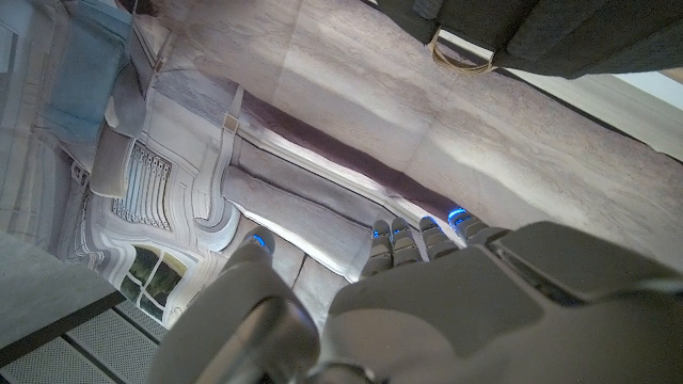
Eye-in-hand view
1. Camera distance of the spot at pixel column 421, row 38? Tell me briefly.
It's roughly 8.7in from the lens.
2. The spot at pixel column 72, row 90 further away than the spot at pixel column 474, row 136?
Yes
3. Work out how far the spot at pixel column 424, row 78 is from the camera's viewpoint. Tell me briefly.
Maybe 12.9in.
4. How far is the spot at pixel column 158, row 286 from me, looking through this camera? Tell me briefly.
It's 25.5in away.
5. Ranking the spot at pixel column 316, row 49 and the spot at pixel column 593, row 31 by distance from the camera, which comes out farther? Tell me briefly.
The spot at pixel column 316, row 49, I'd say.
